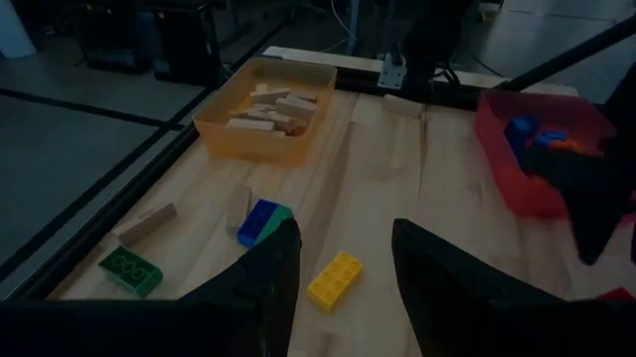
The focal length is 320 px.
For a two-finger grasp, how wide is the yellow block at x=336, y=280?
[1] 1.9 cm
[2] 3.5 cm
[3] 1.0 cm
2
Length of the yellow block at x=336, y=280 (longest side)?
[1] 1.6 cm
[2] 13.8 cm
[3] 6.8 cm
[4] 3.3 cm
3
